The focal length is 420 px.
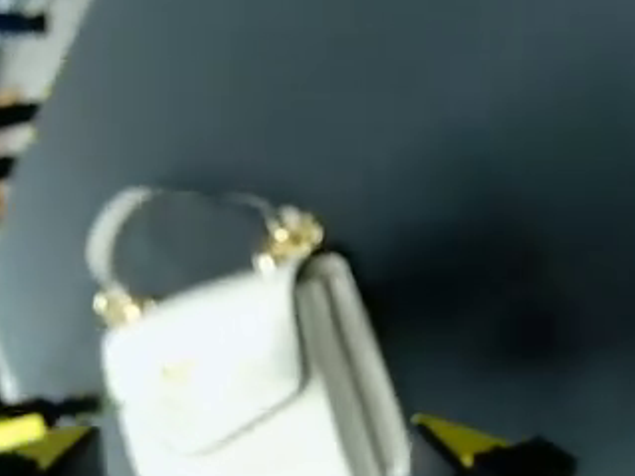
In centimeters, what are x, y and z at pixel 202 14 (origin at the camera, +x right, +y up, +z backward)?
(-6.9, 14.6, -24.1)

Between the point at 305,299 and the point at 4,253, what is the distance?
62.3 centimetres

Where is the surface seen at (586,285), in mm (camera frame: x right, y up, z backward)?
(112, -17, -149)

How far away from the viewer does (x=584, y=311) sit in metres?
0.150

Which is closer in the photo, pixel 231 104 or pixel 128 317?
pixel 231 104

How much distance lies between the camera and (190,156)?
0.869 feet

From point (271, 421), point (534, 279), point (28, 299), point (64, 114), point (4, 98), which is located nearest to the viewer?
point (534, 279)

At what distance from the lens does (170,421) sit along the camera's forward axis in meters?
0.230

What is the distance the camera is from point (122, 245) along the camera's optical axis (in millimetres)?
328

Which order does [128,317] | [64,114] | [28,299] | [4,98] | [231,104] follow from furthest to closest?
[4,98], [28,299], [64,114], [128,317], [231,104]

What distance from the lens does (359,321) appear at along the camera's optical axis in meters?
0.201

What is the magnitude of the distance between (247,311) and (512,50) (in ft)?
0.532

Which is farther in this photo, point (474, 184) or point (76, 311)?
point (76, 311)

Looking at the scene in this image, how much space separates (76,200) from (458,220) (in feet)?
1.159

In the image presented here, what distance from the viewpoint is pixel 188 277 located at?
283 millimetres

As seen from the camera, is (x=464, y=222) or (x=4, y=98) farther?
(x=4, y=98)

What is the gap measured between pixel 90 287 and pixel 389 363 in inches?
12.35

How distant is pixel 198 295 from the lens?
0.695 ft

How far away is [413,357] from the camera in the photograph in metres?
0.198

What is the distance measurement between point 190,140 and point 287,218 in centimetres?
9.5

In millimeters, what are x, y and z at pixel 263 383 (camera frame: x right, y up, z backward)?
(-23, -65, -182)

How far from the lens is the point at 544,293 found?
16.0 cm

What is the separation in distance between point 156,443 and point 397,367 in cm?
17.1
